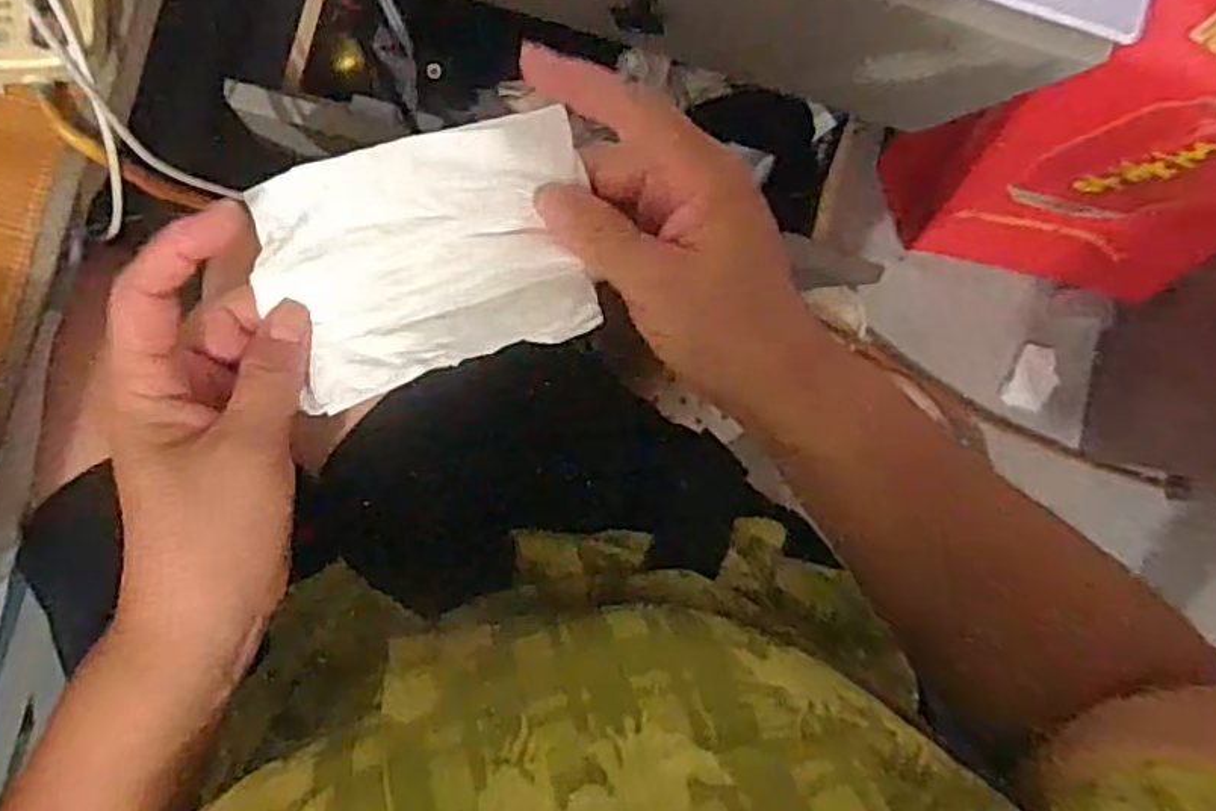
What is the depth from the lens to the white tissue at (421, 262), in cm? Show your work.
Edges: (250, 273), (581, 179)
Real size across the line of sight ≈ 12.6 cm
Apparent size = sqrt((581 - 250)^2 + (273 - 179)^2) = 344 px
Focal length ≈ 910 px
Depth = focal length * real size / apparent size = 910 * 12.6 / 344 = 33.3 cm
